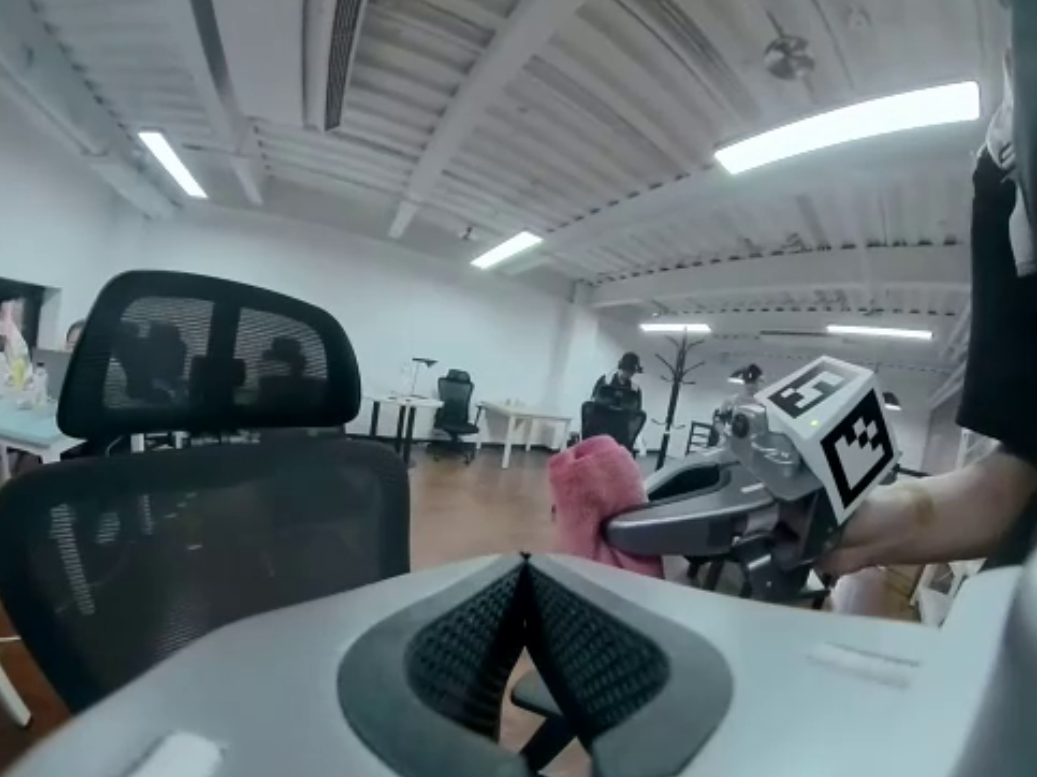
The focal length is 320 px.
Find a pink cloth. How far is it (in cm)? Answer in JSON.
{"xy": [593, 479], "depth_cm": 20.1}
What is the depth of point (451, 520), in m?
2.355
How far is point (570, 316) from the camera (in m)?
4.600
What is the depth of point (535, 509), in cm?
277.8
